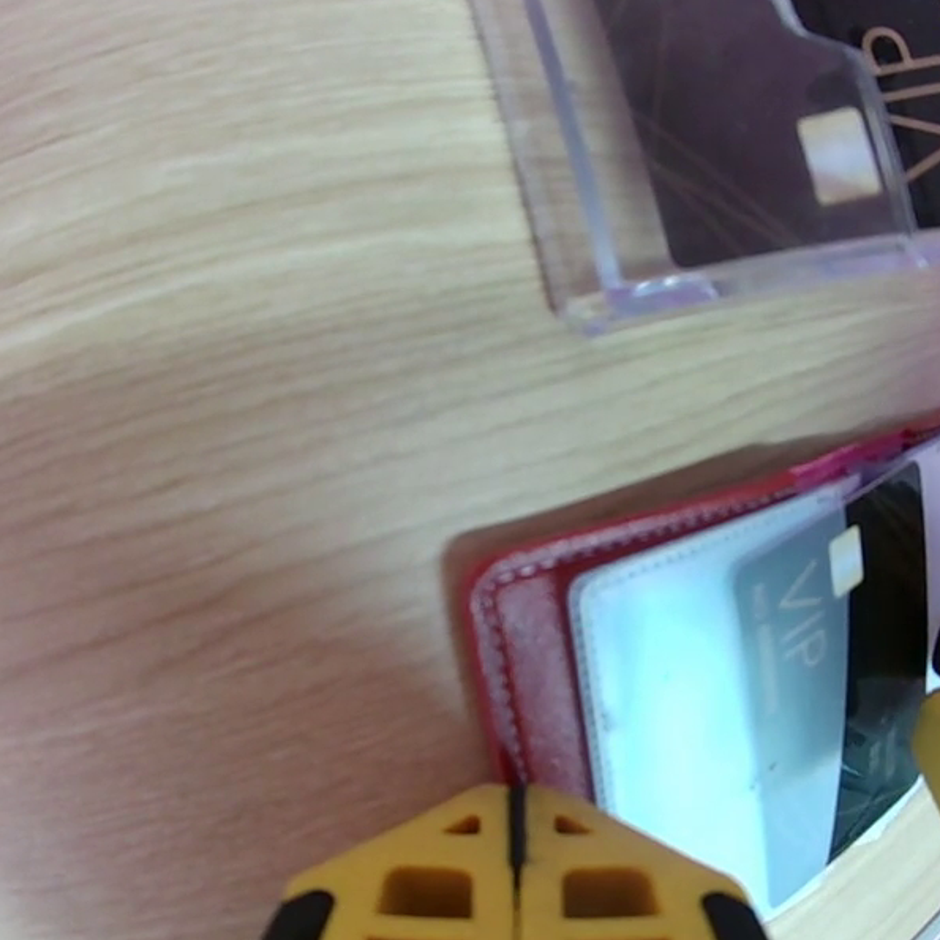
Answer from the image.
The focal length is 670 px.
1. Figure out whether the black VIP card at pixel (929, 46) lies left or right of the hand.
With respect to the fingers, the black VIP card at pixel (929, 46) is located on the right.
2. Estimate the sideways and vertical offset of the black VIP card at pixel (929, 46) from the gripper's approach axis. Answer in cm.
In the end effector's frame, pointing the fingers straight at the black VIP card at pixel (929, 46) calls for a shift of 4.5 centimeters right and 10.6 centimeters up.
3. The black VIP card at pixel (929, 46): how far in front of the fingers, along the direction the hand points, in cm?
The approach-axis offset between the TCP and the black VIP card at pixel (929, 46) is 0.8 centimeters.
